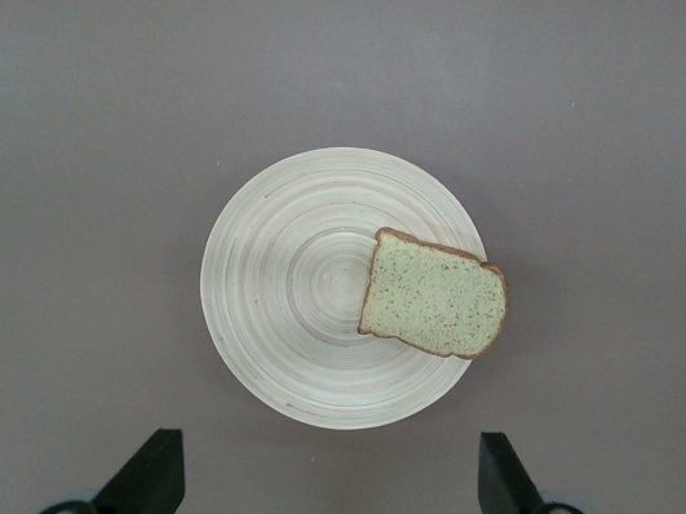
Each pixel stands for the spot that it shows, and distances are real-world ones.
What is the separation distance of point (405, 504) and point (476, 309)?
27.7 cm

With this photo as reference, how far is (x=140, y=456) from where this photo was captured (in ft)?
0.447

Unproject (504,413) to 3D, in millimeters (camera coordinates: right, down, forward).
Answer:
(186, 180, 567)

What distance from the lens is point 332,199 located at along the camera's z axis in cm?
51.8

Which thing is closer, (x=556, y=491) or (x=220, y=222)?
(x=220, y=222)

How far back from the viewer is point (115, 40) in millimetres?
521

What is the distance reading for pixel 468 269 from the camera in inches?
18.98

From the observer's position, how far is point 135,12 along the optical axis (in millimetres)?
514

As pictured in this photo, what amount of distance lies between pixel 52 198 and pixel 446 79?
444 millimetres

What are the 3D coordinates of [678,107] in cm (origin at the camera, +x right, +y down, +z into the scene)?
(33.9, -15.1, 48.5)

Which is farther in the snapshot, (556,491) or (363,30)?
(556,491)

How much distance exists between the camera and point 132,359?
1.941 feet

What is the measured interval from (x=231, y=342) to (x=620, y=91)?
0.480m

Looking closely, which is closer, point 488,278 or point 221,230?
point 488,278

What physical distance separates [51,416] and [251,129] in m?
0.421

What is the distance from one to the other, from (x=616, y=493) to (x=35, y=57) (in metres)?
0.808

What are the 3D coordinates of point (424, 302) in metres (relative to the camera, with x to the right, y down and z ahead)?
(0.083, 0.046, 0.506)

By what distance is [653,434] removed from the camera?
0.554 metres

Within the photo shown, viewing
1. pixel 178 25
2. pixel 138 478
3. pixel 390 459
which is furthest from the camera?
pixel 390 459

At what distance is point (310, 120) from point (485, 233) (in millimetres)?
220

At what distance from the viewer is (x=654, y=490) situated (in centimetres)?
56.7

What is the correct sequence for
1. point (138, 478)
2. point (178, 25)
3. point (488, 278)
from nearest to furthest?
point (138, 478)
point (488, 278)
point (178, 25)

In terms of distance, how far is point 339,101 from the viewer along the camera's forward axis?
20.32 inches
